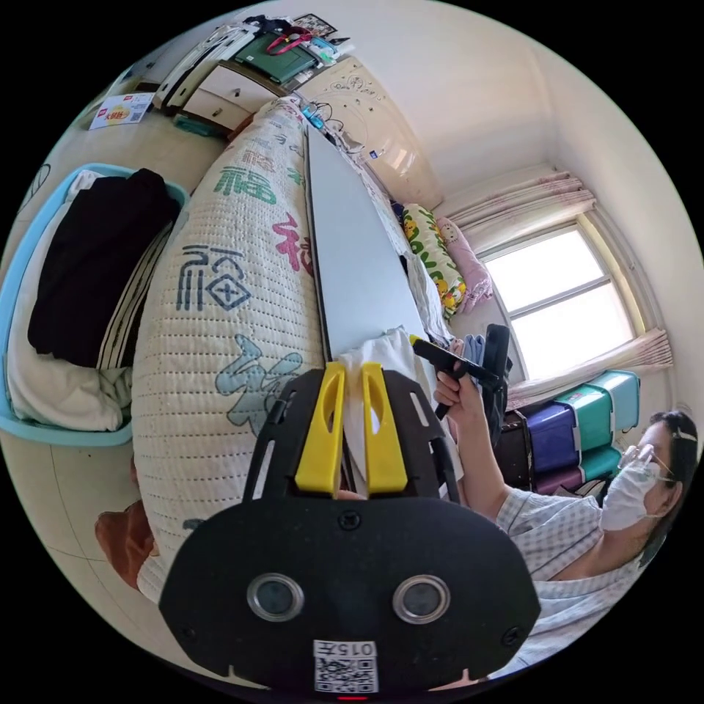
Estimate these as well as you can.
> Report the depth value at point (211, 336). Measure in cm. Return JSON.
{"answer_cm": 13}
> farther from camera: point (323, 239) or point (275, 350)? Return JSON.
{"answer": "point (323, 239)"}
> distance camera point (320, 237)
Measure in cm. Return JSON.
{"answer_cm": 27}
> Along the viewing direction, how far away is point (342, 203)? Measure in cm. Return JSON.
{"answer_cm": 42}
